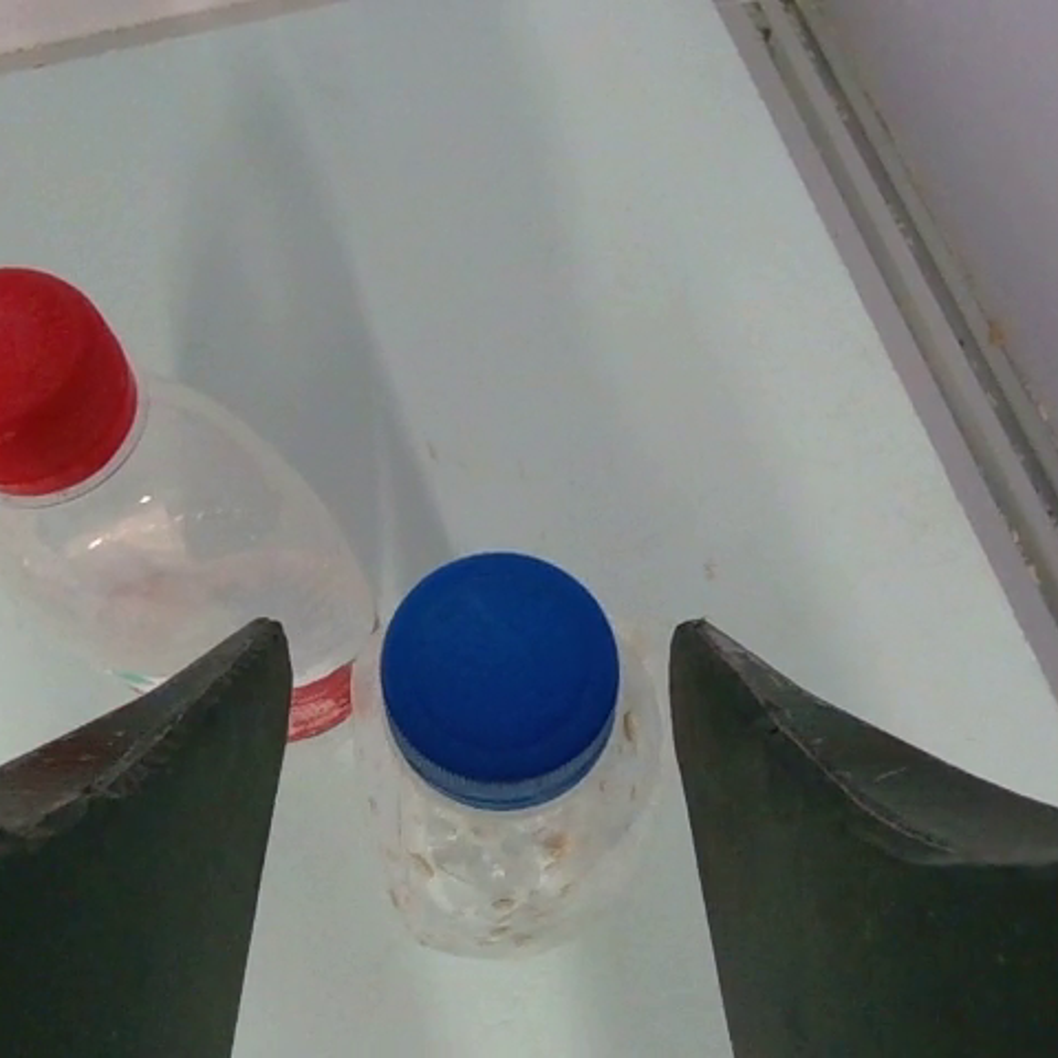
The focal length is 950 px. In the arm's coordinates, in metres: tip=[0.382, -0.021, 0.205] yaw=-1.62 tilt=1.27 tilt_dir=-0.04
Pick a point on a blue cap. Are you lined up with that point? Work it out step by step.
Blue cap: at (497, 655)
Where the gripper would land if lowered straight down: (477, 644)
Error right in the picture ≈ 0.003 m
Error up in the picture ≈ -0.010 m
Picture right, in the arm's axes = (cos(yaw), sin(yaw)) = (cos(-1.62), sin(-1.62)) = (-0.049, -0.999)
Picture up, in the arm's axes = (-sin(yaw), cos(yaw)) = (0.999, -0.049)
Move = error right × picture right + error up × picture up = 0.003 × (-0.049, -0.999) + (-0.010) × (0.999, -0.049) = (-0.010, -0.003) m
Goal = tip + move = (0.382, -0.021) + (-0.010, -0.003) = (0.372, -0.024) m
Length of the move = √((-0.010)² + (-0.003)²) = 0.010 m
Lined up (within 0.02 m)? 0.010 < 0.02, so yes
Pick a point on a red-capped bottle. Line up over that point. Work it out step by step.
Red-capped bottle: at (16, 380)
Where the gripper would land if lowered straight down: (477, 644)
Error right in the picture ≈ -0.064 m
Error up in the picture ≈ 0.030 m
Picture right, in the arm's axes = (cos(yaw), sin(yaw)) = (cos(-1.62), sin(-1.62)) = (-0.049, -0.999)
Picture up, in the arm's axes = (-sin(yaw), cos(yaw)) = (0.999, -0.049)
Move = error right × picture right + error up × picture up = -0.064 × (-0.049, -0.999) + 0.030 × (0.999, -0.049) = (0.033, 0.062) m
Goal = tip + move = (0.382, -0.021) + (0.033, 0.062) = (0.415, 0.041) m
Length of the move = √(0.033² + 0.062²) = 0.070 m
Lined up to begin with (within 0.02 m)? 0.070 ≥ 0.02, so no
